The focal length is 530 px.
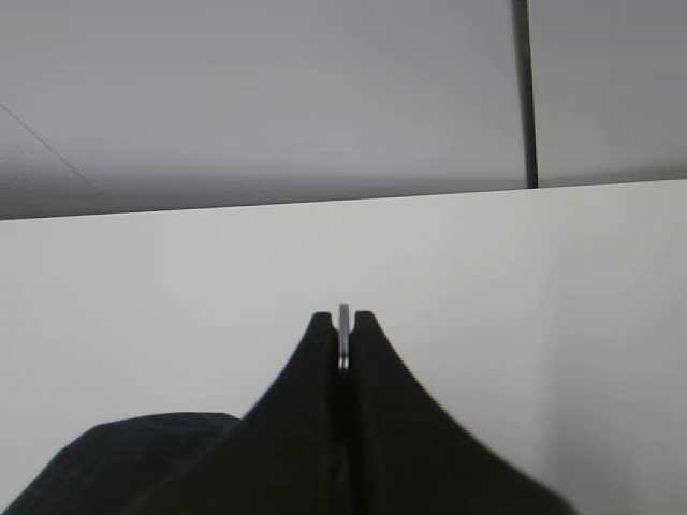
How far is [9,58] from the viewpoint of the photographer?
1.190 feet

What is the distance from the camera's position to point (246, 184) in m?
0.433

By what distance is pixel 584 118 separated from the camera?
294mm

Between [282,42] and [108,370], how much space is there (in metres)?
0.255

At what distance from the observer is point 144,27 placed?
31.1 cm

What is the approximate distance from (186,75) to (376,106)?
0.406 ft

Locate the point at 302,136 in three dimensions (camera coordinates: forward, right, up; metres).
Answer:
(0.364, -0.030, 0.070)

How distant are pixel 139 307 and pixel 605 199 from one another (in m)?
0.329

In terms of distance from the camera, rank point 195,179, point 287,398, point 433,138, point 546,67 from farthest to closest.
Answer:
point 195,179, point 433,138, point 546,67, point 287,398

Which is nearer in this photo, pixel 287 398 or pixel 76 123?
pixel 287 398

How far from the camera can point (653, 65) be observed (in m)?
0.255

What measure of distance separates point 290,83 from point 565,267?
195 millimetres

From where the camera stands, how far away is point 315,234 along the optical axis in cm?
37.9

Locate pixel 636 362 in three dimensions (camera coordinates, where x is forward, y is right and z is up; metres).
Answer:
(0.265, 0.144, -0.062)

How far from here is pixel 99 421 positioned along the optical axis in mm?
354

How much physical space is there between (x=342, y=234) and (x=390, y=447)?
0.996 feet

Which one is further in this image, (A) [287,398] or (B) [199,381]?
(B) [199,381]

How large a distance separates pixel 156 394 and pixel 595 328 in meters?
0.272

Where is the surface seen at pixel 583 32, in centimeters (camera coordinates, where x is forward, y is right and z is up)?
(24.7, 11.0, 9.5)

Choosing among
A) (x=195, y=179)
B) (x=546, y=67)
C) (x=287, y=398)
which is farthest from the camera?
(x=195, y=179)

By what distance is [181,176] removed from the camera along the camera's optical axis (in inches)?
17.52

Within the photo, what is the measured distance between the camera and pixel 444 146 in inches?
13.37
